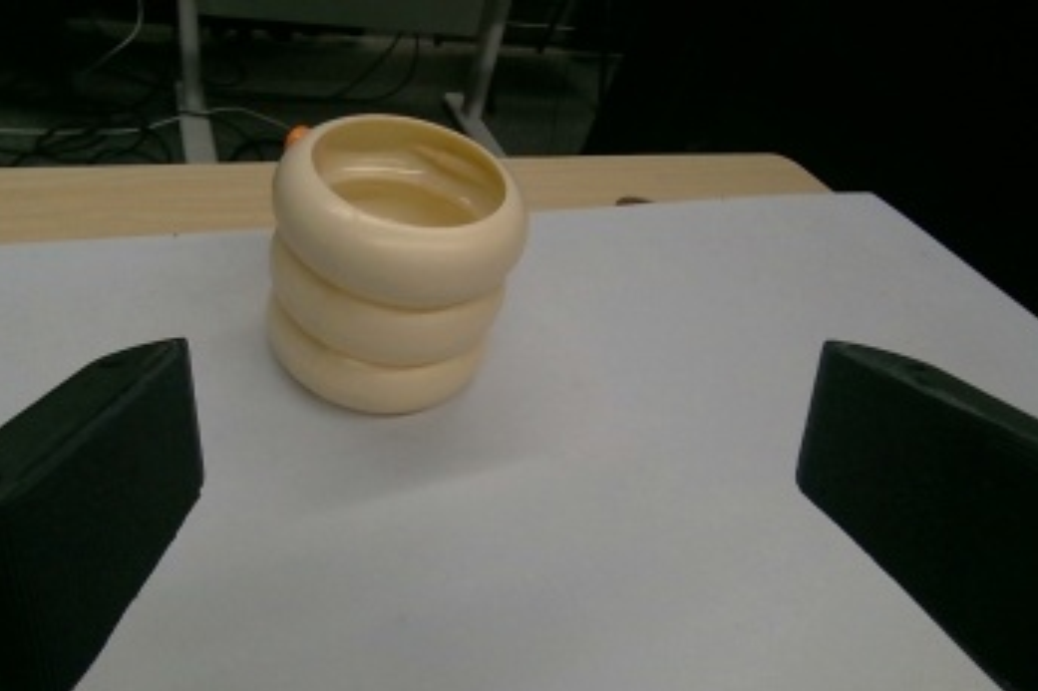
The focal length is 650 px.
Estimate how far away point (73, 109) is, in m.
1.482
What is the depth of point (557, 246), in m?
0.418
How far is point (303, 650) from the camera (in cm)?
21.9
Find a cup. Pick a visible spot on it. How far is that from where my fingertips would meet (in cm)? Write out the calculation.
Where the fingertips would meet: pixel (516, 396), depth ~ 11.2 cm
Cup: pixel (396, 261), depth ~ 23.0 cm
Ahead = object depth - fingertip depth = 23.0 - 11.2 = 11.8 cm
Right of the fingertips ~ -3.1 cm
Down from the fingertips ~ -4.1 cm
Distance = sqrt(ahead**2 + right**2 + down**2) = sqrt(11.8**2 + (-3.1)**2 + (-4.1)**2) = 12.9 cm
